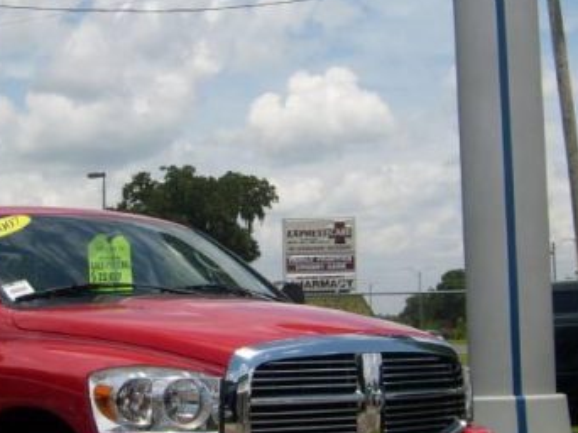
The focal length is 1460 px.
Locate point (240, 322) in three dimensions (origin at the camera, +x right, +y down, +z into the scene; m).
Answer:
(-0.21, 0.46, 6.38)

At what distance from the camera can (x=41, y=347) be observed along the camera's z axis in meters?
6.34

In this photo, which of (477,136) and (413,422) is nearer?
(413,422)

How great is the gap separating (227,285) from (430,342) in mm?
1396

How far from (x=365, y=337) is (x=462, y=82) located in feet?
30.1

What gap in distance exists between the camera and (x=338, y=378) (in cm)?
615

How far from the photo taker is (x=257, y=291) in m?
7.84

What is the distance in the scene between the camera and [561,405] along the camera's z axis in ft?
49.2

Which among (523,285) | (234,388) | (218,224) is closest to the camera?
(234,388)

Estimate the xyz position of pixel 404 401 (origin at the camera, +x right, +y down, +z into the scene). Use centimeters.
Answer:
(50, 80, 639)

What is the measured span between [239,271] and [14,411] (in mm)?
2031

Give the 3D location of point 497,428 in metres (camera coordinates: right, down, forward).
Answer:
(2.08, 2.12, 14.82)

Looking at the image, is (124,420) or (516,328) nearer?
(124,420)

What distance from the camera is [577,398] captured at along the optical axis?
19034mm

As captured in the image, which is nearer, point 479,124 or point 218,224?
point 479,124

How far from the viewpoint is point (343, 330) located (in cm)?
641

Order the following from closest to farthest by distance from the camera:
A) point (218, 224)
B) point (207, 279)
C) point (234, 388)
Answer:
point (234, 388) → point (207, 279) → point (218, 224)

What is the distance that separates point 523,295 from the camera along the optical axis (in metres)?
14.9

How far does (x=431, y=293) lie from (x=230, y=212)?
37.1 feet

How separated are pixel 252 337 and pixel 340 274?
60.8ft

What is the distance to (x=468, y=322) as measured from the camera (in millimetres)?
15322

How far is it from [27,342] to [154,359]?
0.77 meters

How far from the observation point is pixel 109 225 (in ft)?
25.2
